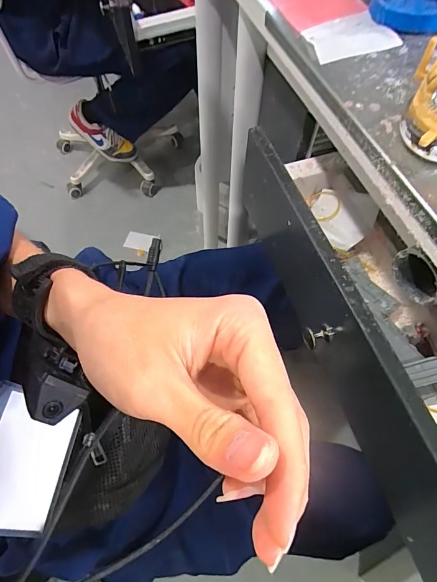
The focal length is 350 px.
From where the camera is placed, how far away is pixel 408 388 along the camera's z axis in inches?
10.76

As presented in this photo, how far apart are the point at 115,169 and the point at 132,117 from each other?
0.254 metres

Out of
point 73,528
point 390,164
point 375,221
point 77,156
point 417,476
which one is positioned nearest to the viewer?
point 390,164

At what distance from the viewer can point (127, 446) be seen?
326mm

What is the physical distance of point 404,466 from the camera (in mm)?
520

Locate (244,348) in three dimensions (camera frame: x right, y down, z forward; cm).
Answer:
(1.0, 2.3, 13.7)

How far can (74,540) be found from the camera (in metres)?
0.322

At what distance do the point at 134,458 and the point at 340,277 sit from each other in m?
0.263

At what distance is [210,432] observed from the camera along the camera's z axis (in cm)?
12.0

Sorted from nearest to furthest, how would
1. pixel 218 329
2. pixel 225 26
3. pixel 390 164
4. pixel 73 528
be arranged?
pixel 218 329, pixel 390 164, pixel 73 528, pixel 225 26

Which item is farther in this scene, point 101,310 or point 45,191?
point 45,191

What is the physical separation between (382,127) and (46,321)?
282 millimetres

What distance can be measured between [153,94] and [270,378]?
119.7cm

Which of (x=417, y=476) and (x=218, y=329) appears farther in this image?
(x=417, y=476)

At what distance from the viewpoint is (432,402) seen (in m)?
0.343

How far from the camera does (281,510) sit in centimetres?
10.6

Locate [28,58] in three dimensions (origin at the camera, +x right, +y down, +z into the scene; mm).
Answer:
(-544, -661, 982)

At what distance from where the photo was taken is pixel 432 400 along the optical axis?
0.342 metres

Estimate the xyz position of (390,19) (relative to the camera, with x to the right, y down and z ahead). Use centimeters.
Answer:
(16.1, -25.6, 35.6)

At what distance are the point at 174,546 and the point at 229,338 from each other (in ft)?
1.117

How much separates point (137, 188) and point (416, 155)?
1.300 meters

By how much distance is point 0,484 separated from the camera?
0.244 meters
